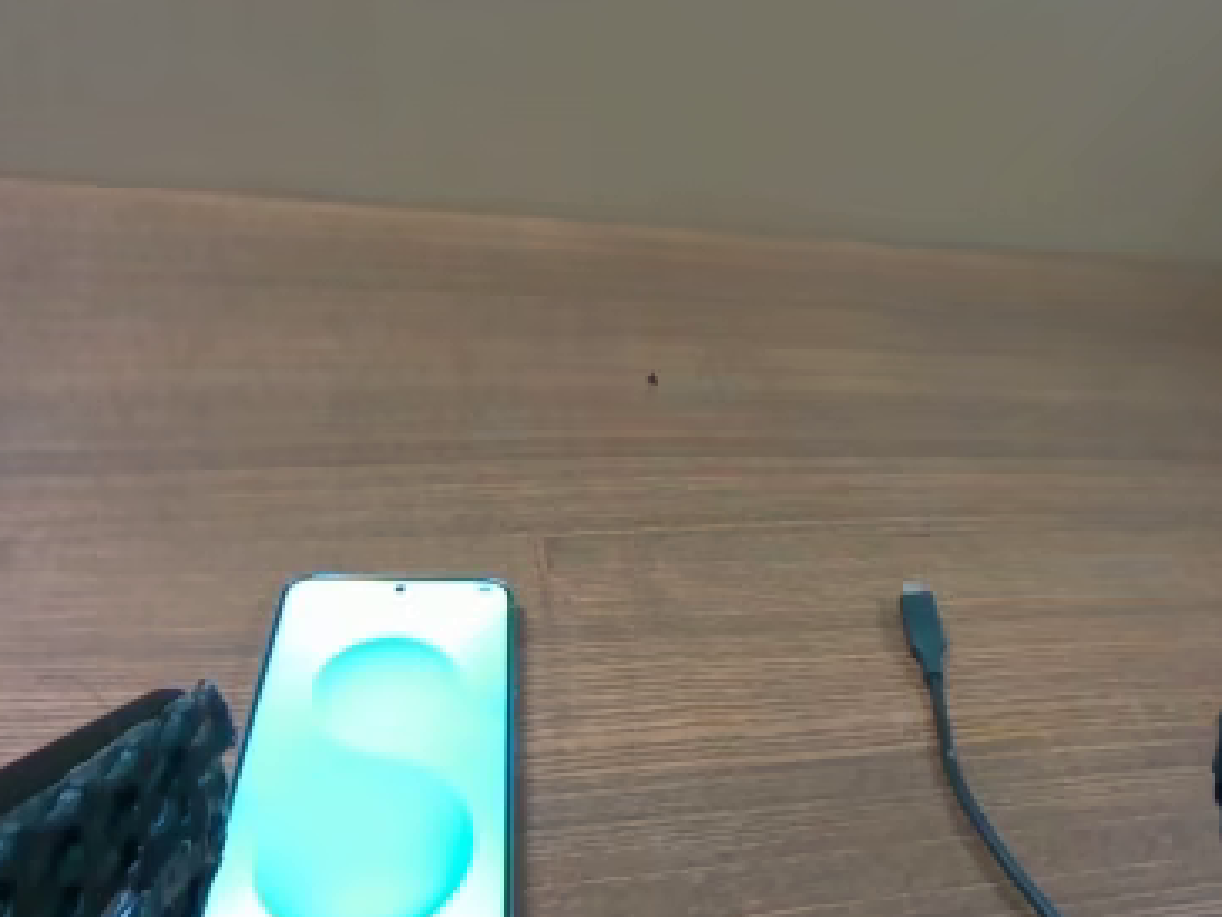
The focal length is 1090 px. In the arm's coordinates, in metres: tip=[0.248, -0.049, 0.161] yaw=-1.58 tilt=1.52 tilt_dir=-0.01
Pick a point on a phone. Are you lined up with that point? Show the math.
Phone: at (364, 854)
Where the gripper would land if lowered straight down: below the picture
Error right in the picture ≈ -0.060 m
Error up in the picture ≈ 0.102 m
Picture right, in the arm's axes = (cos(yaw), sin(yaw)) = (cos(-1.58), sin(-1.58)) = (-0.009, -1.000)
Picture up, in the arm's axes = (-sin(yaw), cos(yaw)) = (1.000, -0.009)
Move = error right · picture right + error up · picture up = -0.060 · (-0.009, -1.000) + 0.102 · (1.000, -0.009) = (0.103, 0.059) m
New position = tip + move = (0.248, -0.049) + (0.103, 0.059) = (0.351, 0.010) m
Length of the move = √(0.103² + 0.059²) = 0.119 m
Lined up (within 0.02 m)? 0.119 ≥ 0.02, so no
